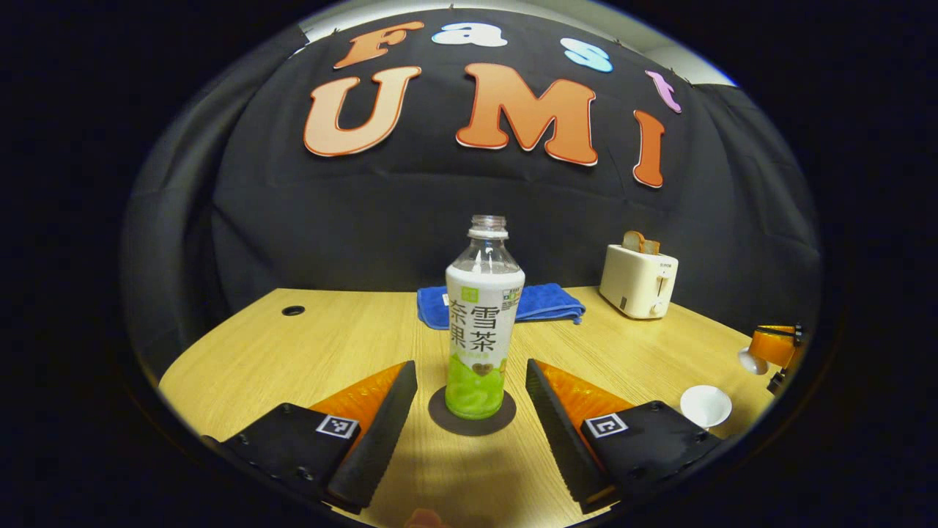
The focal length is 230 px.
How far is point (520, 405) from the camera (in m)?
0.079
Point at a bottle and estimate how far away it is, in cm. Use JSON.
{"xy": [484, 273], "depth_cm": 5.7}
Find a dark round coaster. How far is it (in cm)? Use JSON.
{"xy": [470, 427], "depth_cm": 6.5}
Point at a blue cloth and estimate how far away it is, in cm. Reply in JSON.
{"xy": [545, 303], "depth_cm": 17.2}
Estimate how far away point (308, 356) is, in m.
0.095
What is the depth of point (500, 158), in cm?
17.9
